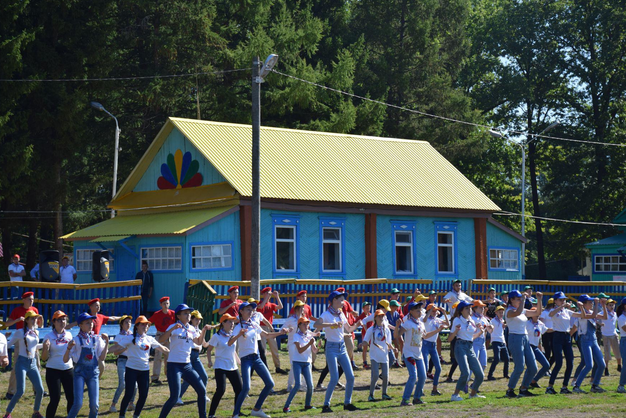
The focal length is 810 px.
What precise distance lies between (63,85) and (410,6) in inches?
904

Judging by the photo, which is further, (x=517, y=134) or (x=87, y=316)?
(x=517, y=134)

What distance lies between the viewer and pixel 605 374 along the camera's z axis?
741 inches

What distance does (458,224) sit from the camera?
30.5m

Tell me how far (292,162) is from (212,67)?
11.5 m

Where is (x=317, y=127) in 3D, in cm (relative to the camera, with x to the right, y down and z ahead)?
(21, -407, 4033)

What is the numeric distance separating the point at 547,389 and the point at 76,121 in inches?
968

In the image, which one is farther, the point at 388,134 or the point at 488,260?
the point at 388,134

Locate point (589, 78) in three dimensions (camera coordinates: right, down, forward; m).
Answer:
(17.30, -8.13, 50.51)

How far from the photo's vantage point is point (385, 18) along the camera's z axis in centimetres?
4832

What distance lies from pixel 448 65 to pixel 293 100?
649 inches

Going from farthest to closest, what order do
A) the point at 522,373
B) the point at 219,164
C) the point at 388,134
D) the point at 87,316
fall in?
the point at 388,134
the point at 219,164
the point at 522,373
the point at 87,316

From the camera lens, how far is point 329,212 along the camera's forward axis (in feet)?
89.9

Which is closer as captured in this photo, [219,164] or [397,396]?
[397,396]

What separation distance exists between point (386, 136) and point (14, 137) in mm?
21985

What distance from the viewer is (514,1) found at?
53674 millimetres

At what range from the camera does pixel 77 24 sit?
34.3 metres

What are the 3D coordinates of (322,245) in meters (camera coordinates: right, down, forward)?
(0.33, 1.24, 27.26)

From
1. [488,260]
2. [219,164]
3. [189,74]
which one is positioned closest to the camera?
[219,164]

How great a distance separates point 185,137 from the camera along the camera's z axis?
27.9 metres

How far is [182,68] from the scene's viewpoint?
3768 cm

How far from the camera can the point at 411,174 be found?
31212 mm

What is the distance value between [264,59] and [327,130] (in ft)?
15.3
